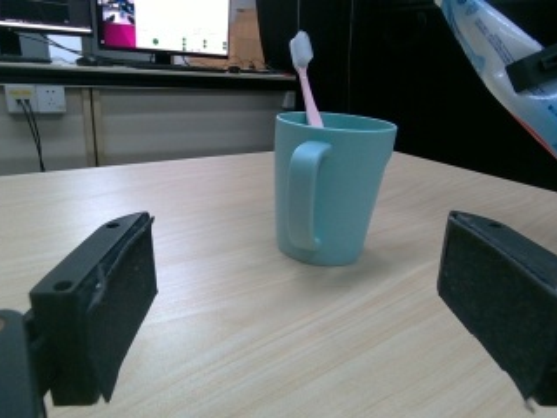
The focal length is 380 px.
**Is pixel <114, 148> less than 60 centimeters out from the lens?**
nope

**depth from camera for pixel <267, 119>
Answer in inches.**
70.4 inches

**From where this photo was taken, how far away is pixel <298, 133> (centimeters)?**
24.2 centimeters

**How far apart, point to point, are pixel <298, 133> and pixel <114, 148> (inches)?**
52.6 inches

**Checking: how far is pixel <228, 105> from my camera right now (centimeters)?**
163.3 centimeters

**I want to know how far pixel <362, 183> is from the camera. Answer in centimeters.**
25.2 centimeters

